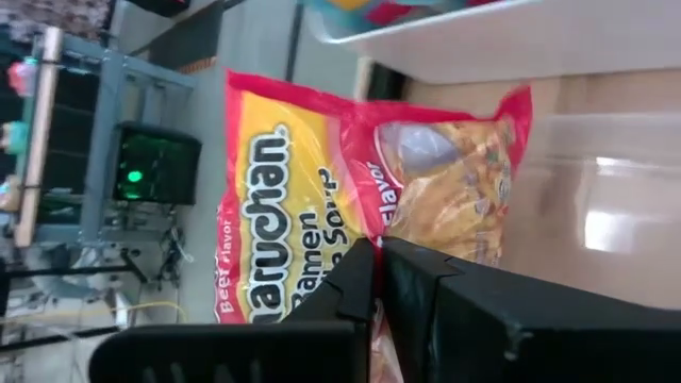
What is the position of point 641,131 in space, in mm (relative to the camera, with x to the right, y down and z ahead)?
(128, -28, 147)

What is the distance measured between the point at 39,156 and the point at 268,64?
1.201 m

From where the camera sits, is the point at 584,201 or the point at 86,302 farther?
the point at 86,302

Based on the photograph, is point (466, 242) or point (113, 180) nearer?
point (466, 242)

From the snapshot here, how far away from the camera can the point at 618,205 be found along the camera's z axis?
0.491 ft

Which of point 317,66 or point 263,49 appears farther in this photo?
point 263,49

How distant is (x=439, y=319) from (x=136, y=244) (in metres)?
2.584

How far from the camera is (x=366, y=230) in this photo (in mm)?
108

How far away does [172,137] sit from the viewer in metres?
2.068

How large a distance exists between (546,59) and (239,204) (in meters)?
0.141

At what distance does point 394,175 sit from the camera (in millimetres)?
115

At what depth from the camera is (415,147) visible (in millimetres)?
119

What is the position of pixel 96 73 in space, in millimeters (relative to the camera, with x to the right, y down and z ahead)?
(-1300, -639, 1788)

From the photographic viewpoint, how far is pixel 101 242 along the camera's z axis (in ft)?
6.276

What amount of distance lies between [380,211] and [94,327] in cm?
267.3

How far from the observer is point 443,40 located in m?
0.143

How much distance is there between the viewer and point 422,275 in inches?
2.69
